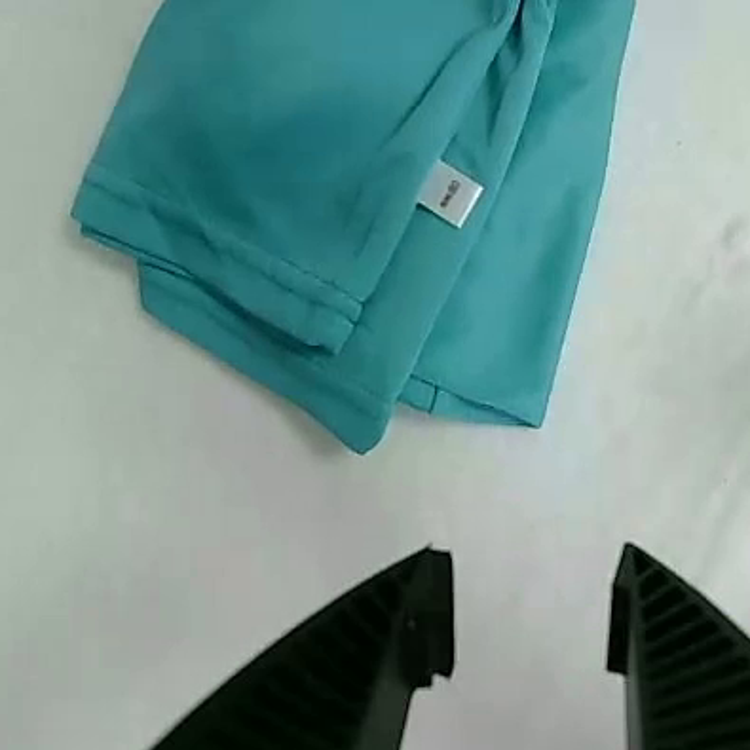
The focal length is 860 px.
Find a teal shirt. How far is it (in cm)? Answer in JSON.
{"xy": [363, 190], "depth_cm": 24.5}
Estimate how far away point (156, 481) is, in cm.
28.7
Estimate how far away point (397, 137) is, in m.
0.24
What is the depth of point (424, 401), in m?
0.26
